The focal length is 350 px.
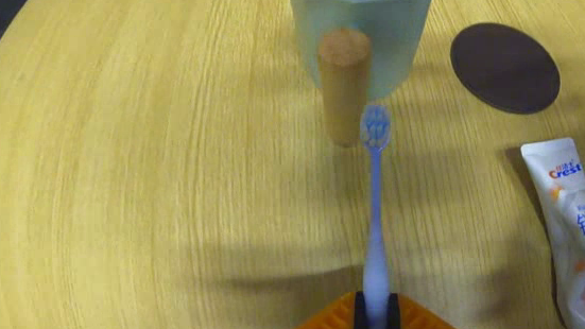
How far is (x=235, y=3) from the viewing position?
0.29m

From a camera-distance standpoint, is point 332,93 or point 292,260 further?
point 292,260

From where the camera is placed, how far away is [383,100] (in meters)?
0.22

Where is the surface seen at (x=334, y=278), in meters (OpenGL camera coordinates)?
(0.022, -0.075, -0.186)

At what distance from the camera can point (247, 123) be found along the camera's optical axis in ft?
0.77

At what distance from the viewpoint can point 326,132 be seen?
20.5cm

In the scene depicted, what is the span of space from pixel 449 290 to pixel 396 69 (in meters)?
0.16

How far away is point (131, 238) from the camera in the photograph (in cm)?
21.7

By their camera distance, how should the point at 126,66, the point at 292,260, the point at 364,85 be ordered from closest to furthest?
the point at 364,85, the point at 292,260, the point at 126,66

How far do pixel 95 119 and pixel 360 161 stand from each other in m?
0.23

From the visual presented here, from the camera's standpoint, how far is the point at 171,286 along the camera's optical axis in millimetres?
201

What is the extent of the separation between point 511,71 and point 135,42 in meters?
0.34

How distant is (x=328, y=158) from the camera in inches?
8.43

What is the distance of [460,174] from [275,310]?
14.8 centimetres

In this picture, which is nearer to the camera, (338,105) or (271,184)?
(338,105)

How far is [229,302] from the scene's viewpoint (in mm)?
191

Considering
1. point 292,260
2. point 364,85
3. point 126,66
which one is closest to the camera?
point 364,85

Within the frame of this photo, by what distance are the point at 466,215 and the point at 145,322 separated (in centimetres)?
22.6

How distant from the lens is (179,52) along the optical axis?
27.2cm

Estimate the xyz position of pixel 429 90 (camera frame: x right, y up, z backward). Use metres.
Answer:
(0.094, 0.059, -0.217)

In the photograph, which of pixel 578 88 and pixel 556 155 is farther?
pixel 578 88

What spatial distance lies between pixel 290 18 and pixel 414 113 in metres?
0.14

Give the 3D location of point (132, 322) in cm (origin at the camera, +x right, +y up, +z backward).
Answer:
(-11.9, -12.2, -19.6)
